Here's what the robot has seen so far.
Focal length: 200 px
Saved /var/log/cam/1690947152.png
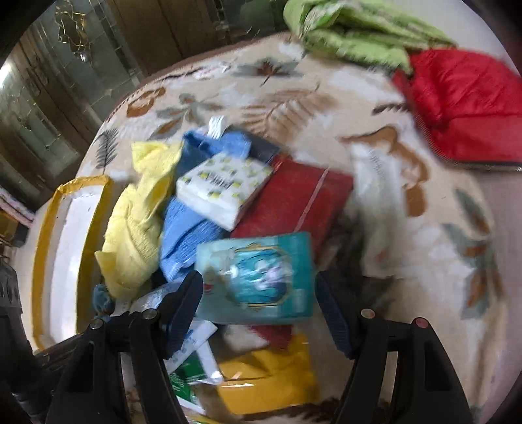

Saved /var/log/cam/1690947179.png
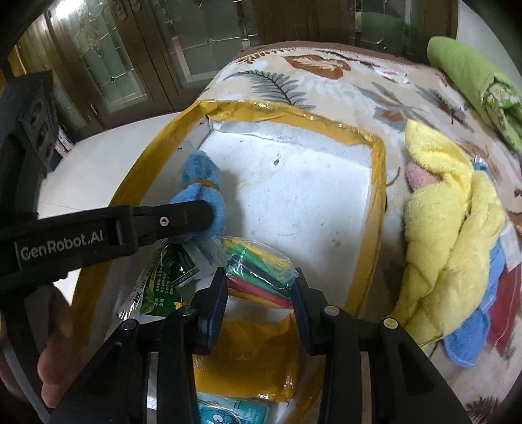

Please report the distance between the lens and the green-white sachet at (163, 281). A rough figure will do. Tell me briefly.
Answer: Roughly 12 cm from the viewpoint.
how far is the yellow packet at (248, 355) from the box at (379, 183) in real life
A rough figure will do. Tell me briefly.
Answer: 14 cm or so.
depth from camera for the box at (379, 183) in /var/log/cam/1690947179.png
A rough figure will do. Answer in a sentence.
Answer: It's about 12 cm away.
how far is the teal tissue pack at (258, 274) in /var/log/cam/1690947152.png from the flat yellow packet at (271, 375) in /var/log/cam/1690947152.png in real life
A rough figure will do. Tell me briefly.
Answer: ~8 cm
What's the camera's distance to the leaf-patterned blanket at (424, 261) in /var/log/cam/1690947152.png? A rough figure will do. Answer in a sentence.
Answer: It's roughly 14 cm from the lens.
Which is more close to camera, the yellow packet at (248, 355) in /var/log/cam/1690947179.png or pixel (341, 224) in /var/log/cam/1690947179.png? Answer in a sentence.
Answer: It's the yellow packet at (248, 355) in /var/log/cam/1690947179.png.
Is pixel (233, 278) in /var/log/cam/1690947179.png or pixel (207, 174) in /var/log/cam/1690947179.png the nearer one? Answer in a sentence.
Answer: Pixel (233, 278) in /var/log/cam/1690947179.png is closest.
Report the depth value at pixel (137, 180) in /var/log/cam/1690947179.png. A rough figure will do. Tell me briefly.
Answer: About 15 cm from the camera.
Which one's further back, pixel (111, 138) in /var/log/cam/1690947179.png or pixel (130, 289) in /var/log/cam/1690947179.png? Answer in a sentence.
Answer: It would be pixel (111, 138) in /var/log/cam/1690947179.png.
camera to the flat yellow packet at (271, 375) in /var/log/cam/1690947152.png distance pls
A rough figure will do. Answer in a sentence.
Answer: The camera is 11 cm from the flat yellow packet at (271, 375) in /var/log/cam/1690947152.png.
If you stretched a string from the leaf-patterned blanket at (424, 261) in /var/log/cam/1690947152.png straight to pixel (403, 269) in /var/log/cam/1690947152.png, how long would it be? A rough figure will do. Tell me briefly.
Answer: Approximately 3 cm.
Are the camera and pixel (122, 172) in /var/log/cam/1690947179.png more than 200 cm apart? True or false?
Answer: false
